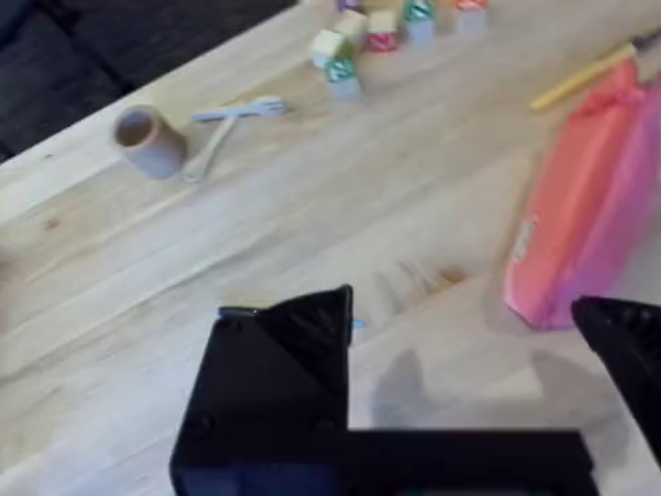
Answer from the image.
What would you say the width of the pink fabric is?
81 mm.

The pink fabric — how long is it?
195 mm.

From the camera, how far is the pink fabric?
354 mm.

